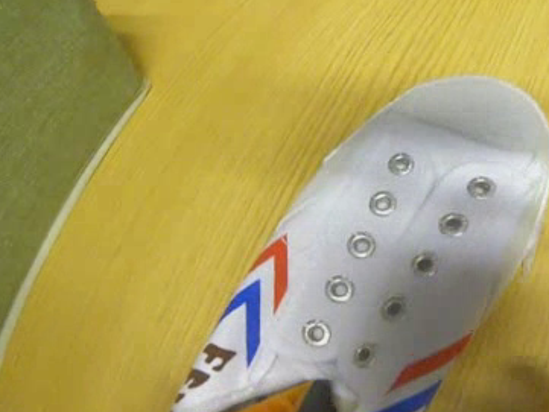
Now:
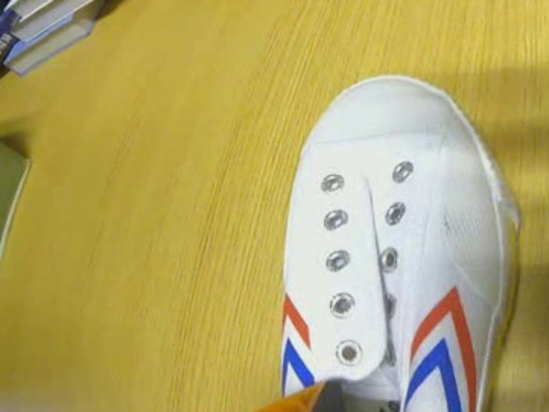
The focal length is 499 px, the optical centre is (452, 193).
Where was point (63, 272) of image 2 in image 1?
[219, 291]
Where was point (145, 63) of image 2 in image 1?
[397, 15]
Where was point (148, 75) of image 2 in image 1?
[410, 34]
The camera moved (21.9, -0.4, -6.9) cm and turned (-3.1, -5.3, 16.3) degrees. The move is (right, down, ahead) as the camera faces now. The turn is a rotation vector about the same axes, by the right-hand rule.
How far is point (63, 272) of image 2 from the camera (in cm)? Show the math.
Same point in image 1: (219, 291)
Lens distortion: too large to triangulate
Depth by eye ≈ 28.3 cm
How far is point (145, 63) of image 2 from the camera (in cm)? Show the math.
Same point in image 1: (397, 15)
Lens distortion: too large to triangulate
Depth by eye ≈ 35.8 cm
